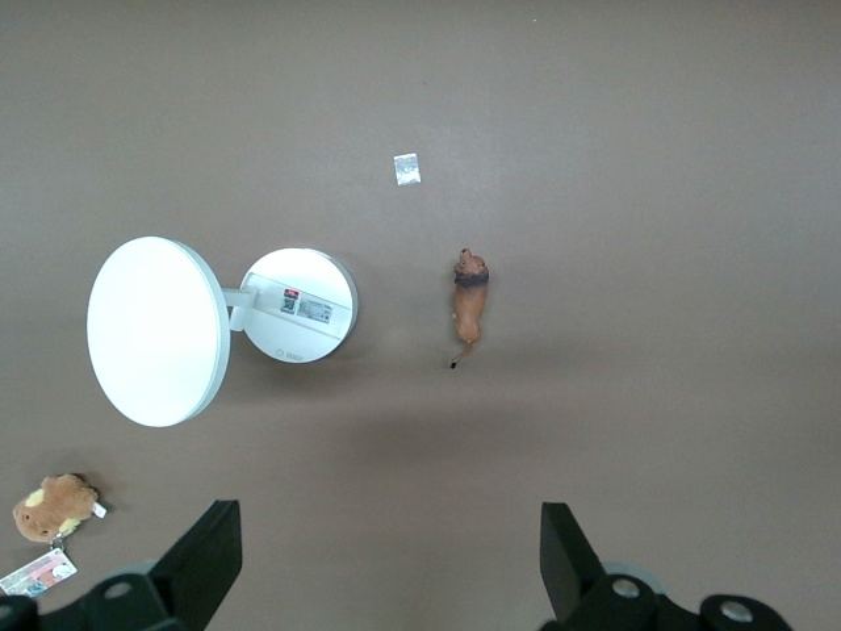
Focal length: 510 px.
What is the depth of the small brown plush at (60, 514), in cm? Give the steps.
Actual size ≈ 5.6 cm
Opposite edges: (38, 490), (74, 529)
Size in pixels = √((74 - 38)² + (529 - 490)²) = 53 px
Distance from the camera = focal length × actual size / size in pixels = 510 × 5.6 / 53 = 53.9 cm
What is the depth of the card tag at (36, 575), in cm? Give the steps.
Actual size ≈ 3.9 cm
Opposite edges: (29, 562), (45, 591)
Size in pixels = √((45 - 29)² + (591 - 562)²) = 33 px
Distance from the camera = focal length × actual size / size in pixels = 510 × 3.9 / 33 = 60.3 cm
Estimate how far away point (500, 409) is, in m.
0.56
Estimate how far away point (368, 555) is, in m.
0.59
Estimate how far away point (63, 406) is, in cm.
56.5
